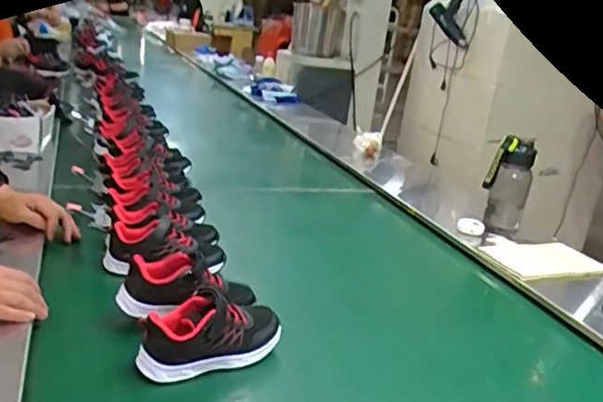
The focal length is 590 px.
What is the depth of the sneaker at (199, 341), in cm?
71.4
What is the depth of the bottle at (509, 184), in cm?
120.3
